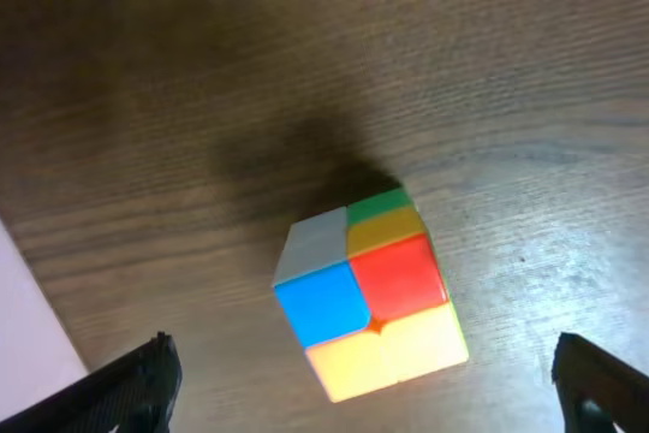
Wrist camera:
Prompt: Compute the distance along the gripper's forward axis from the finger tips to the toy. [mm]
Response: 28

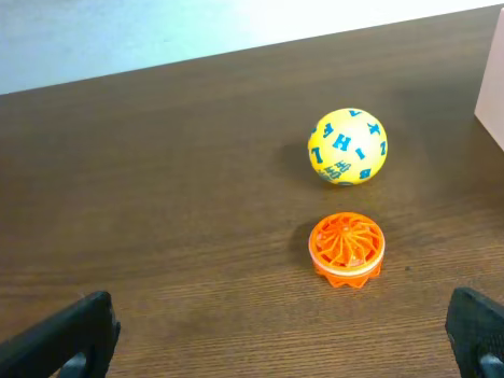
Prompt: Compute the distance along the gripper's forward axis from the finger tips to the toy at (347, 238). [mm]
Response: 132

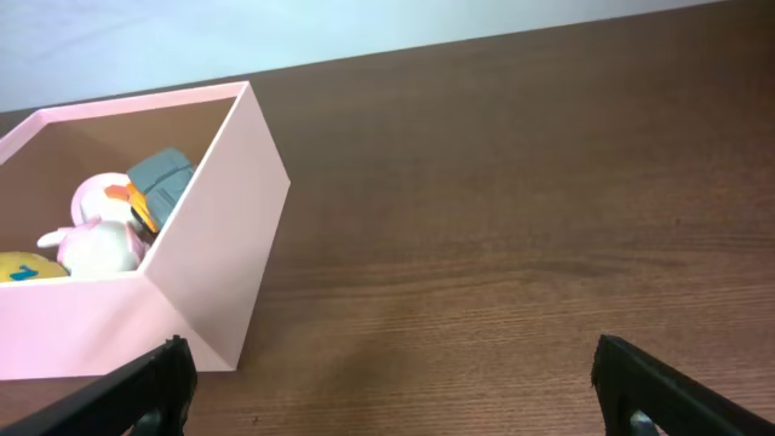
Prompt: Compute the distance along the gripper's forward axis from the finger tips to the toy at (160, 176). [mm]
Response: 190

